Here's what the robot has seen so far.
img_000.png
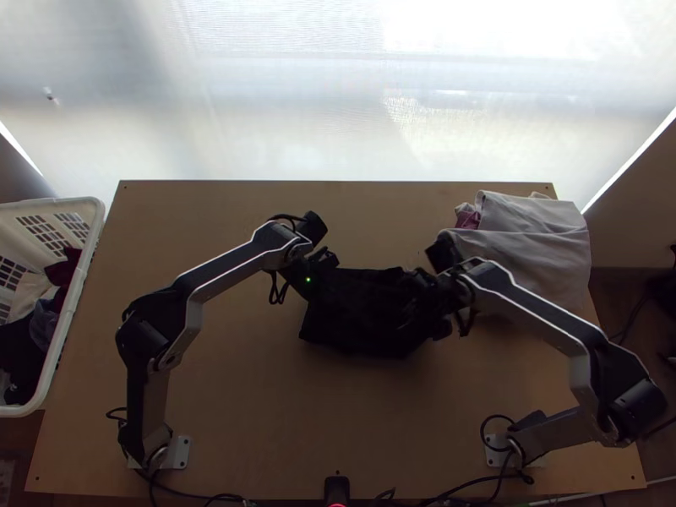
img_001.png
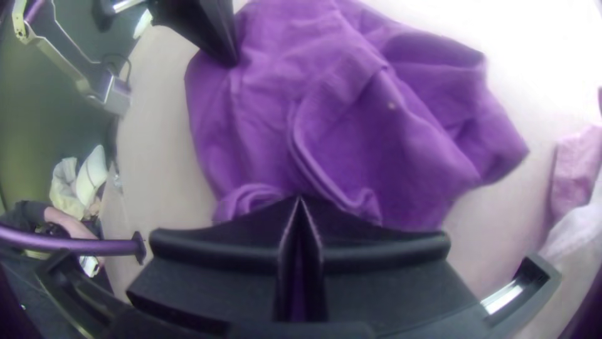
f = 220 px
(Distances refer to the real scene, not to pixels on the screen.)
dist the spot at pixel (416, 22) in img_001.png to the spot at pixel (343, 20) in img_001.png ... 7.6 cm.
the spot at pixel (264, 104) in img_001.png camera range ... 13.4 cm.
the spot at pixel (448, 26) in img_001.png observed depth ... 13.7 cm.
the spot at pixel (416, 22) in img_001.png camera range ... 15.0 cm.
